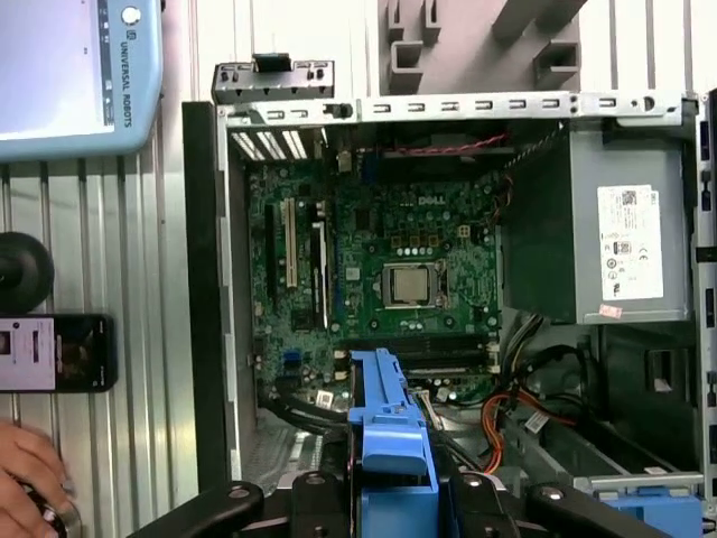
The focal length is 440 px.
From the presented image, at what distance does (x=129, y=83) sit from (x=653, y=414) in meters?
0.546

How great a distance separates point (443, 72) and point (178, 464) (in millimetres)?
485

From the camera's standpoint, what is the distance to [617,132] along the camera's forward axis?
0.955ft

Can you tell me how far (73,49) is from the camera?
41.5 cm

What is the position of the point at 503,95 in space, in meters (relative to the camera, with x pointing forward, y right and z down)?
(0.285, 0.094, -0.115)

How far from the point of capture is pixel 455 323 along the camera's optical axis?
1.444 feet

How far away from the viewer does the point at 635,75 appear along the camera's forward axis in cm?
46.2

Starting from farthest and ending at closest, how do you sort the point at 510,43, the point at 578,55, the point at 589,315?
1. the point at 510,43
2. the point at 578,55
3. the point at 589,315

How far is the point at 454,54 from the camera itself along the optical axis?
1.468 feet

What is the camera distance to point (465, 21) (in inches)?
17.59

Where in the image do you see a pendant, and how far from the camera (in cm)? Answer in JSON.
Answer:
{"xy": [67, 66], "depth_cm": 41.5}

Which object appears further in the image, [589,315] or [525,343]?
[525,343]

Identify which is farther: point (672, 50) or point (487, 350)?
point (672, 50)

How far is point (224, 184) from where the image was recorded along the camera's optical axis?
0.288 meters

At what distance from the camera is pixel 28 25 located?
16.46 inches

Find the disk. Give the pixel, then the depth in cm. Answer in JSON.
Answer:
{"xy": [387, 432], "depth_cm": 12.8}

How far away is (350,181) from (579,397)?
316mm

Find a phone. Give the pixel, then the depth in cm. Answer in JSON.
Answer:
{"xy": [56, 353], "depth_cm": 43.9}

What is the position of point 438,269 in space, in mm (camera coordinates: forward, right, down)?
(438, 79, -5)

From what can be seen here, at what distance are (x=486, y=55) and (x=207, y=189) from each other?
32.8cm
